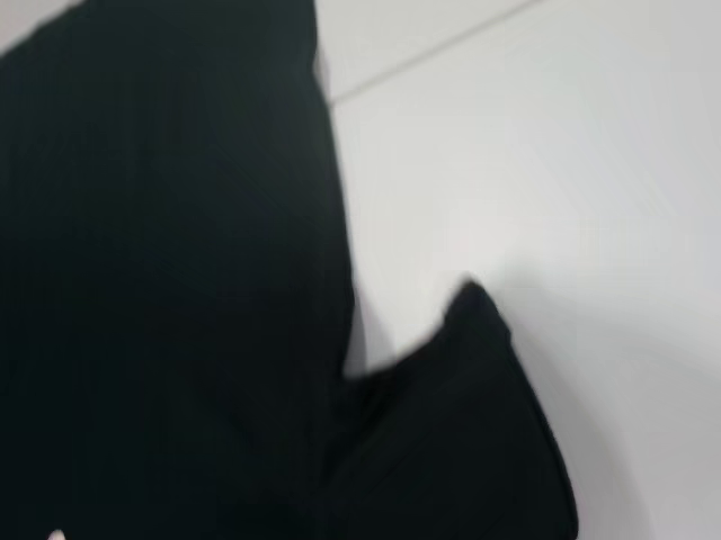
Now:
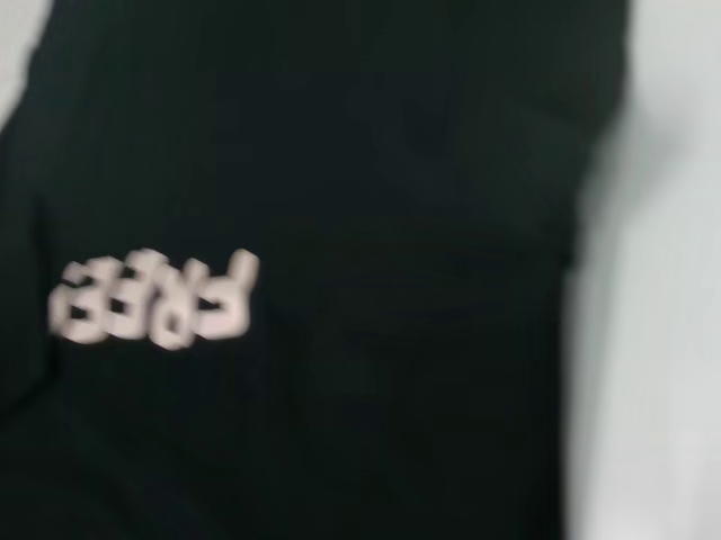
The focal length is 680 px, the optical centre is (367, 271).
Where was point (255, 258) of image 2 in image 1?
[63, 532]
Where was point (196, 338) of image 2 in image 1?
out of view
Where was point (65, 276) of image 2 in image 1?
out of view
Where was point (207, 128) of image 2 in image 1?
[4, 400]
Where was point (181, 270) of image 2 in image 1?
out of view
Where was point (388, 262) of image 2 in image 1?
[195, 511]
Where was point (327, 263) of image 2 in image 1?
[136, 524]
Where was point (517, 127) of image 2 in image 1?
[291, 360]
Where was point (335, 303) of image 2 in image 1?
out of view
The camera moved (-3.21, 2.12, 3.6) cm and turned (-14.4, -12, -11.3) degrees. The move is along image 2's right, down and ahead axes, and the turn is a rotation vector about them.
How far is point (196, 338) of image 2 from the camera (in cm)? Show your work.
Match in image 1: out of view, so can't triangulate
Depth by eye ≈ 37.4 cm
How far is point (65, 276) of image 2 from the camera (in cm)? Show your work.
Match in image 1: out of view, so can't triangulate
Depth by eye ≈ 46.8 cm
